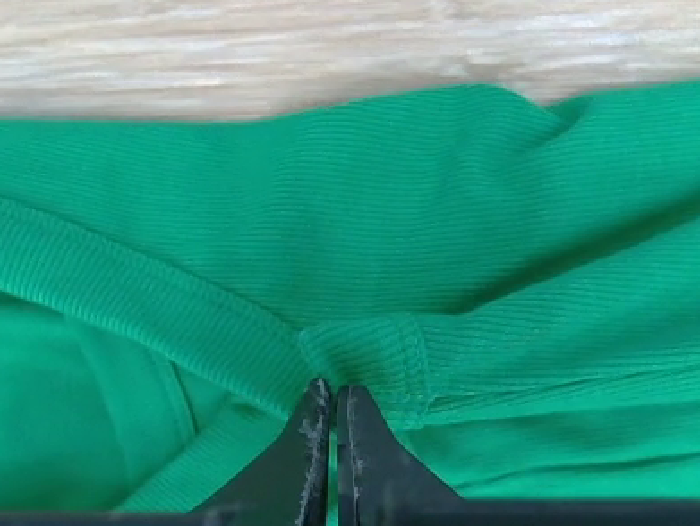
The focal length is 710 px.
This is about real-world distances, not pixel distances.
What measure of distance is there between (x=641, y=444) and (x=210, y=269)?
0.410ft

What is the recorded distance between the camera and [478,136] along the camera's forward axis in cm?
19.0

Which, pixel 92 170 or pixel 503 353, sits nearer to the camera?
pixel 503 353

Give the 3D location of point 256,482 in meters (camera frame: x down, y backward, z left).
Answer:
(0.029, -0.090, 0.012)

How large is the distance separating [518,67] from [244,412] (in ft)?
0.40

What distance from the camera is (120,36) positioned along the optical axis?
207 mm

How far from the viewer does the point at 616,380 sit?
6.84 inches

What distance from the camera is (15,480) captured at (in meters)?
0.21

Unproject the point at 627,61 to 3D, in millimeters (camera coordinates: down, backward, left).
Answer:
(-54, -192, -75)

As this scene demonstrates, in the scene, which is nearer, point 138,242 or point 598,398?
point 598,398

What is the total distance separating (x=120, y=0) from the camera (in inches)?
8.11

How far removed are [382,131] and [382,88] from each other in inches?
0.56

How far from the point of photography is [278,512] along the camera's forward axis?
0.260ft

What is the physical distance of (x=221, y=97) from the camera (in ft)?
0.67

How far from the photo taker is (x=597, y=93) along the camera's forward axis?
7.47 inches

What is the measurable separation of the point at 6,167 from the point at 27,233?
0.85 inches

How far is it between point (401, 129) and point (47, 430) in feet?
0.46

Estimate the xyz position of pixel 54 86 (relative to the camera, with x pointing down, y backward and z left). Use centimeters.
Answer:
(-5.1, -21.0, 8.6)

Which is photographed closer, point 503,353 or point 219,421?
point 503,353

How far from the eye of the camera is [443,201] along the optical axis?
192 millimetres

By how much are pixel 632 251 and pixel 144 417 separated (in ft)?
0.48
